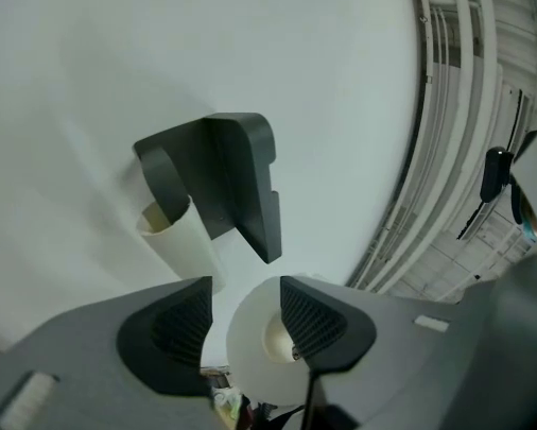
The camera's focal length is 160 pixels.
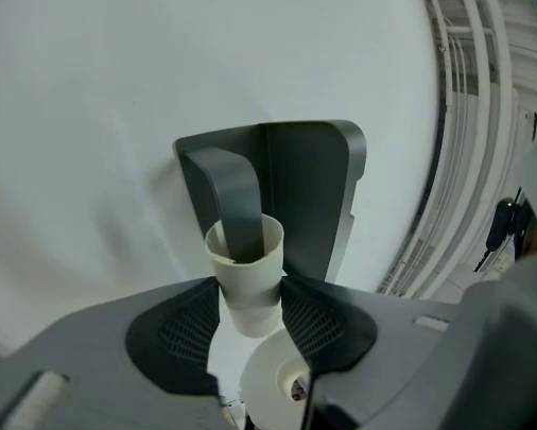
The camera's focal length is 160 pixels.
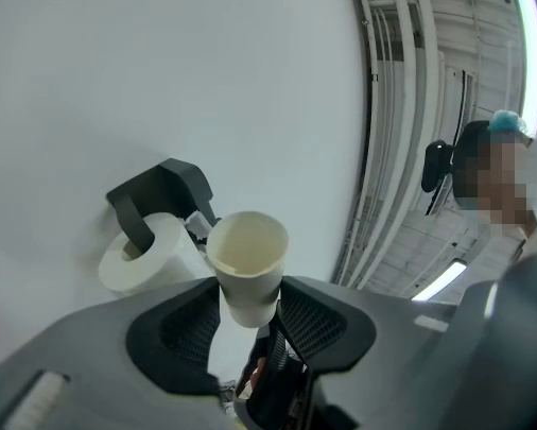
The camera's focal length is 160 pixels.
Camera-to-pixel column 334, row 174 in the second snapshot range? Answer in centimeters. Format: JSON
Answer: {"result_cm": 10.0}
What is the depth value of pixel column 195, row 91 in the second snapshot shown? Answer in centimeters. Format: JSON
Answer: {"result_cm": 10.6}
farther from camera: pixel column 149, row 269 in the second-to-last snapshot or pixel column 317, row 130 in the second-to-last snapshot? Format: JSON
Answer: {"result": "pixel column 149, row 269 in the second-to-last snapshot"}
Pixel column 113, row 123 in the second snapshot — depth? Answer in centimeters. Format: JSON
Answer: {"result_cm": 8.1}
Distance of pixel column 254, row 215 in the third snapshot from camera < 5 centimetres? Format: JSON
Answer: {"result": false}
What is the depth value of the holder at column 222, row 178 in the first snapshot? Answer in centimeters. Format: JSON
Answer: {"result_cm": 20.8}
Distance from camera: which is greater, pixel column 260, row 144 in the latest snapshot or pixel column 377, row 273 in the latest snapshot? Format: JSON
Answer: {"result": "pixel column 377, row 273 in the latest snapshot"}
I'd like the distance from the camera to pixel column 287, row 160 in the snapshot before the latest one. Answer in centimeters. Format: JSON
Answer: {"result_cm": 13.5}
